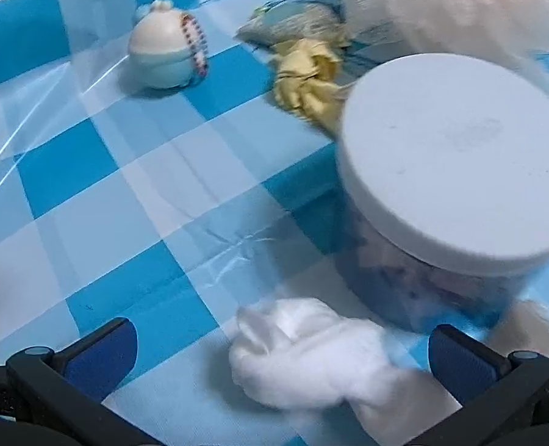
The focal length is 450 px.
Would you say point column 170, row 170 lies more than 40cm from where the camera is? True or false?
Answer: False.
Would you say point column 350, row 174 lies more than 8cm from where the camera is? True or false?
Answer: True.
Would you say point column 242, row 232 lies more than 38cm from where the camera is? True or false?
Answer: False.
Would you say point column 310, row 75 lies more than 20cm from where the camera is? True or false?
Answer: True.
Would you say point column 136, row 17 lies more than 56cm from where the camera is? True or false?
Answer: False.
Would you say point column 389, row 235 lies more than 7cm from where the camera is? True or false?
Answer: True.
